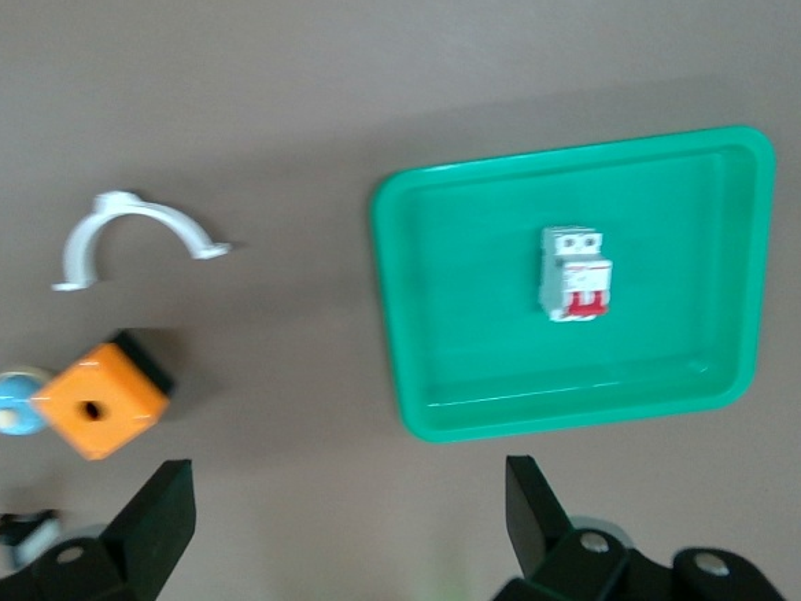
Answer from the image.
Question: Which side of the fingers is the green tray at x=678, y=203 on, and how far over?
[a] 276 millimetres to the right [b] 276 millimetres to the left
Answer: [a] 276 millimetres to the right

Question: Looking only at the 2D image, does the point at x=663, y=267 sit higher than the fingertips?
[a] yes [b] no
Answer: [a] yes

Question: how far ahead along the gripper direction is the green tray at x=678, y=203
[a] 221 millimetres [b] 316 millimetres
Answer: [b] 316 millimetres

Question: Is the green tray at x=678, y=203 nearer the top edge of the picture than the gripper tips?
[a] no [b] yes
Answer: [b] yes

